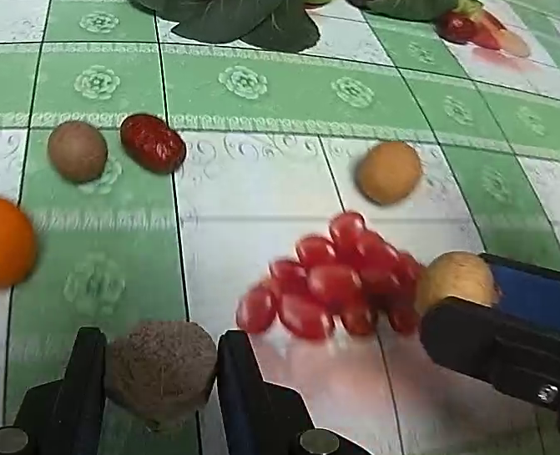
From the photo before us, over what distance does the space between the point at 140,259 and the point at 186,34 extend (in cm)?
13.6

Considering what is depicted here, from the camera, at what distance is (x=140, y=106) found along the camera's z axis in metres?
0.21

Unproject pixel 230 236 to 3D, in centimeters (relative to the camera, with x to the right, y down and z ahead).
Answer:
(-1.8, 0.3, 18.9)

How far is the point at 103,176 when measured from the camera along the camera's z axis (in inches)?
7.41

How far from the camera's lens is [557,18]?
0.46 metres

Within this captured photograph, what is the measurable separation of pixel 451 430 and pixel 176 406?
11.3cm

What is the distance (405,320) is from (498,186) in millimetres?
108

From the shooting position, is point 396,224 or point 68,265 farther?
point 396,224

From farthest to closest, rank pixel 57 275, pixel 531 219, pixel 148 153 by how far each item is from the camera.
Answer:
pixel 531 219 → pixel 148 153 → pixel 57 275

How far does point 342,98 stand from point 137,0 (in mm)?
121

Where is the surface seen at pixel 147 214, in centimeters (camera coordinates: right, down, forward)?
(-4.8, -0.5, 18.4)

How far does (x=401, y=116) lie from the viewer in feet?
0.86

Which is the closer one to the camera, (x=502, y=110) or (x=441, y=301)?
(x=441, y=301)

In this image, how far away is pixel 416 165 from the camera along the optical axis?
0.21 metres

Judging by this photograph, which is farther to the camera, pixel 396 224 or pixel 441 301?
pixel 396 224

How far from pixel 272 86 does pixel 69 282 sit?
13.8cm

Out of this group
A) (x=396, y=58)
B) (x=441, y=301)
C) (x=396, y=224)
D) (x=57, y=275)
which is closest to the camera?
(x=441, y=301)

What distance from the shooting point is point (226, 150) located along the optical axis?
0.21 metres

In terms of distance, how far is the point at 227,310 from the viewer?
17.2 centimetres

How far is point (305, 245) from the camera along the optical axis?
196 millimetres

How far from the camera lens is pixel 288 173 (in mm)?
215

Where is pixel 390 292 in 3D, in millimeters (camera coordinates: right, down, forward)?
(44, 25, 196)

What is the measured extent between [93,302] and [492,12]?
40.7 cm
